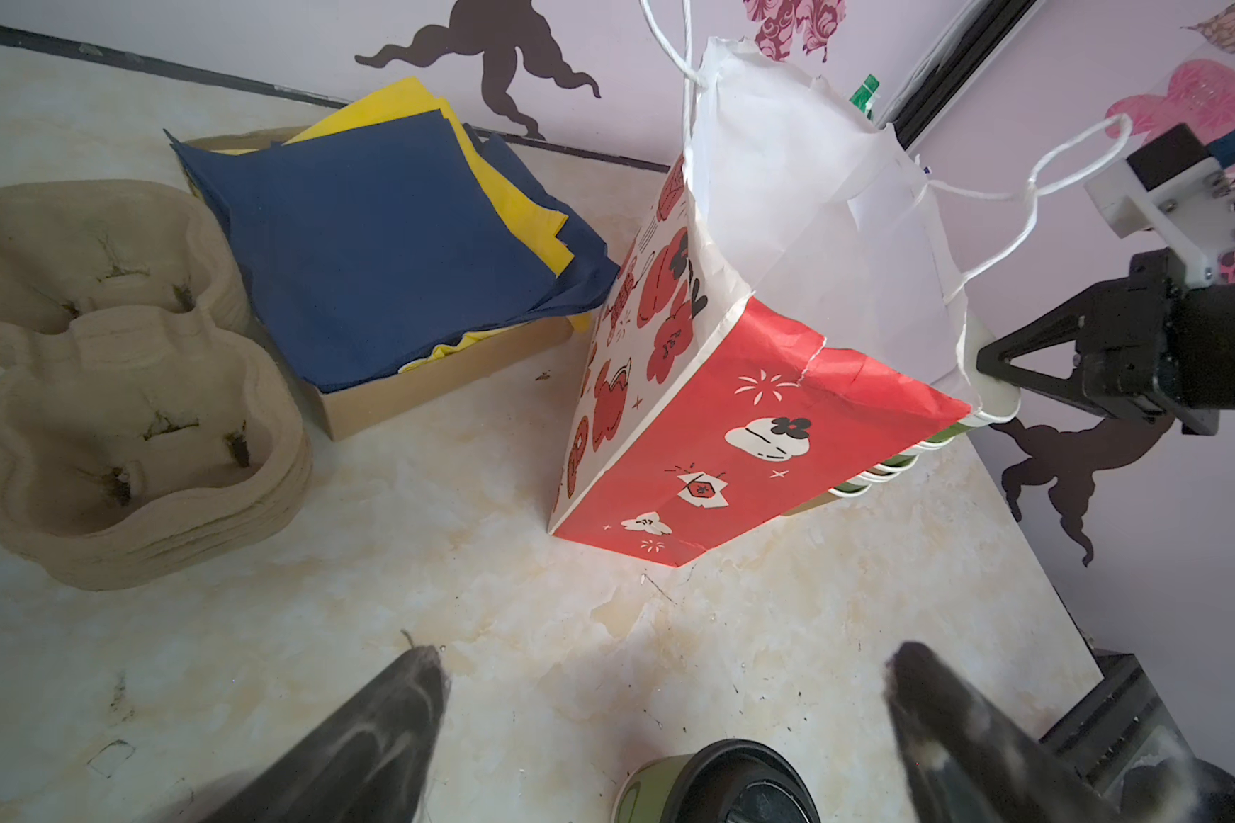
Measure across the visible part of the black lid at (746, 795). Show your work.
True size ≈ 6.8 cm
Edges: (670, 795), (808, 795)
Apparent size = 808 − 670 = 138 px
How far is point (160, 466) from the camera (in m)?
0.248
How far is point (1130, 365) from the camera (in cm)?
22.8
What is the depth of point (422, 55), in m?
0.487
